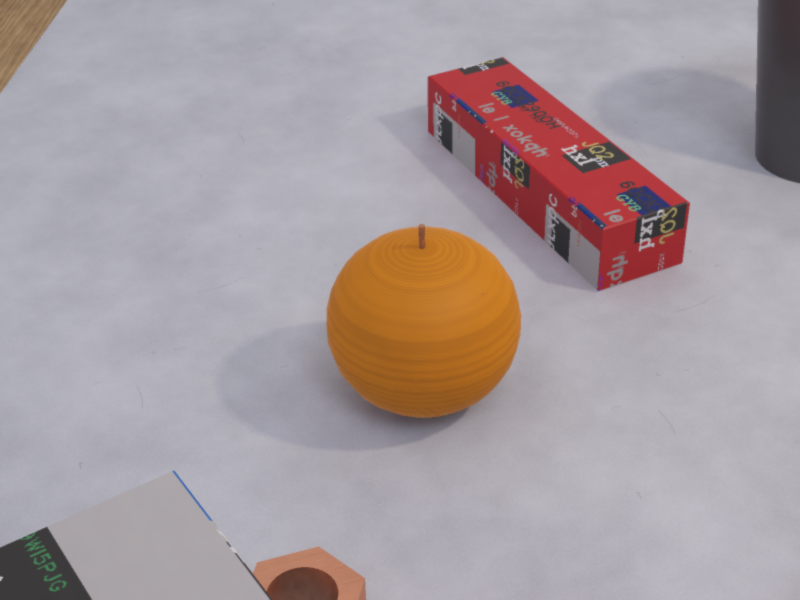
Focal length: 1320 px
What is the distance between the camera and the box at pixel 558,173? [millimeters] Number only. 632
So which is further, the surface at 264,597 or the surface at 302,375? surface at 302,375
Measure how far the box at pixel 558,173 and the surface at 2,20 are from each other. [millimeters] Number only. 2397
Can you tell how far the surface at 445,175 is from the camera? [millimeters] Number only. 701
How far is the surface at 445,175 away from the surface at 623,234? [millimeters] Number only. 132
Give the depth of the surface at 2,20 relative to the camera. [millimeters] Number only. 2784
How much distance separates the camera from the surface at 623,234? [millimeters] Number only. 601
closer one? the surface at 254,180 / the surface at 594,225 surface at 594,225
